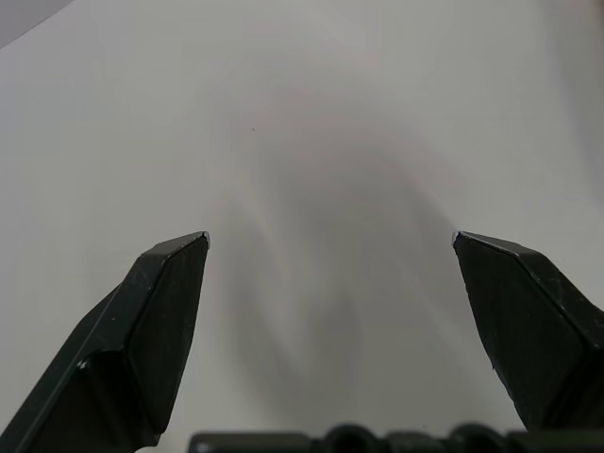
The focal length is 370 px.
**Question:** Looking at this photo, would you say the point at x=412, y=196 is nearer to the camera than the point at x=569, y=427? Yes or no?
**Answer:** no

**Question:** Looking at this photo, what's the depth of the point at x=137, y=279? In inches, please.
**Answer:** Its depth is about 2.7 inches.

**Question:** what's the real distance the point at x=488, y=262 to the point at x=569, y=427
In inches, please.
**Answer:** Approximately 1.3 inches.

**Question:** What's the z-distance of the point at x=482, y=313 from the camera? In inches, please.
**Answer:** 3.4 inches.

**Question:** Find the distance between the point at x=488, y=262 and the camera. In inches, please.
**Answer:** The point at x=488, y=262 sits about 3.3 inches away.

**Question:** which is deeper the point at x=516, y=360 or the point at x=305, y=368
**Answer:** It's the point at x=305, y=368.

